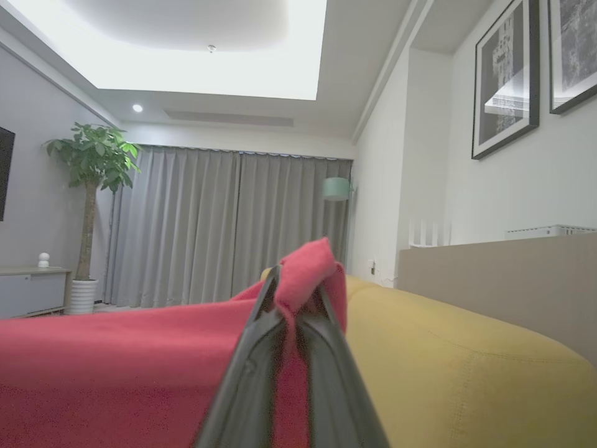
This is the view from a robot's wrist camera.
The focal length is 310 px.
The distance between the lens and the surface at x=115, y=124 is 3.74 m.
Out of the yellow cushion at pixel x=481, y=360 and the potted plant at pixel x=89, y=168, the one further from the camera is the potted plant.
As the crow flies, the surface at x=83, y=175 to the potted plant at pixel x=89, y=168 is 0.12 m.
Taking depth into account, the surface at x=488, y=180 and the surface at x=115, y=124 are 3.99 m apart.
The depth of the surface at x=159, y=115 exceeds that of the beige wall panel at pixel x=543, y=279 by 2.94 m.
